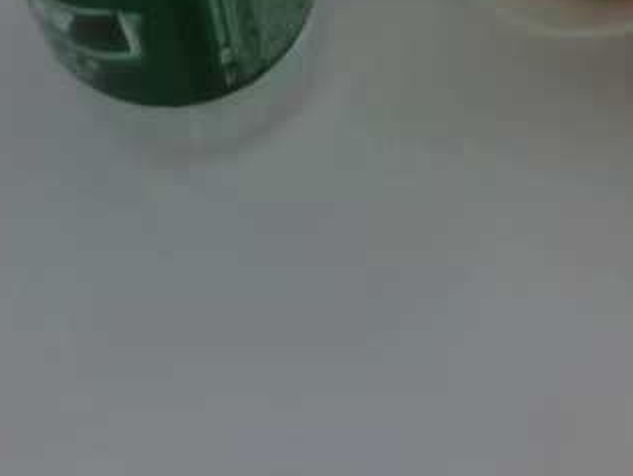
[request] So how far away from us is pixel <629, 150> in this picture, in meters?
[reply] 0.266 m.
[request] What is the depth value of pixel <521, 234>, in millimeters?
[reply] 261 mm.
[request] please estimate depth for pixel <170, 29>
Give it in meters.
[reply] 0.216 m.
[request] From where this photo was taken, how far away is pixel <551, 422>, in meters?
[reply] 0.248 m.
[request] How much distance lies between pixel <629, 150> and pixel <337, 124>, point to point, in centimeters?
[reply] 6.3 cm.
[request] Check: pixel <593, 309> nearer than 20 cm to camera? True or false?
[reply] False.
